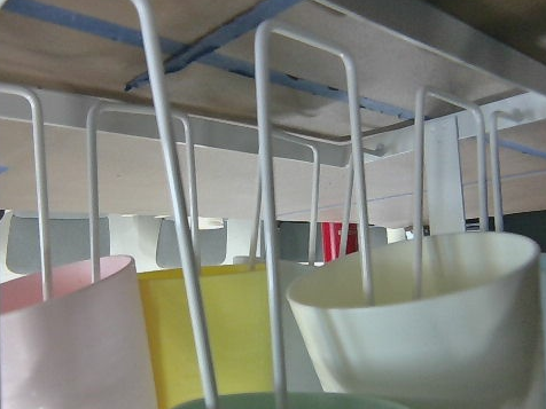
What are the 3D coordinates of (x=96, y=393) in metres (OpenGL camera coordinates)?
(-0.060, -0.064, -0.176)

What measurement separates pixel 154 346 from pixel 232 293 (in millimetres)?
39

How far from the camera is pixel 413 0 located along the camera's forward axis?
0.518 ft

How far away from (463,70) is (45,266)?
181 mm

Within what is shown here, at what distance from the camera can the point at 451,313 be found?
0.450 feet

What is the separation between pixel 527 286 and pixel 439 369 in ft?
0.10

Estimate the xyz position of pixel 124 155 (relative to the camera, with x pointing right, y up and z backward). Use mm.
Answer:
(-93, 31, -332)

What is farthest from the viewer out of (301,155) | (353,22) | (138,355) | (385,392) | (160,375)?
(301,155)

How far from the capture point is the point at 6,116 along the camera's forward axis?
0.20 m

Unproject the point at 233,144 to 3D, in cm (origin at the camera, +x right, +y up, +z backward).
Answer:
(-2.0, 3.1, -27.4)

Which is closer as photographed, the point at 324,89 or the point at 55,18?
the point at 55,18

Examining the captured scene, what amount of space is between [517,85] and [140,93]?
5.78 inches

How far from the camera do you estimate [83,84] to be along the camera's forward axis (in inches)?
8.22

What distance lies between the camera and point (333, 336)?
151 millimetres

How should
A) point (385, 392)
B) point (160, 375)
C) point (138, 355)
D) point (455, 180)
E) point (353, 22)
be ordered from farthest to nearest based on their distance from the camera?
1. point (455, 180)
2. point (160, 375)
3. point (138, 355)
4. point (353, 22)
5. point (385, 392)

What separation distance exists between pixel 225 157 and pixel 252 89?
12.4 centimetres

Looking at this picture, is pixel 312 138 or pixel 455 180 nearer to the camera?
pixel 455 180

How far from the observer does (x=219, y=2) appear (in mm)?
156

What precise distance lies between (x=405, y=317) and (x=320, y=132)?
184mm

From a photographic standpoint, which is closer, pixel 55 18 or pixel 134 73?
pixel 55 18

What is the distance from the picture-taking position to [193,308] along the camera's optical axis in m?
0.13

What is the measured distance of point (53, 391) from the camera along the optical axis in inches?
6.62

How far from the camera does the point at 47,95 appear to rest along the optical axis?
0.696ft
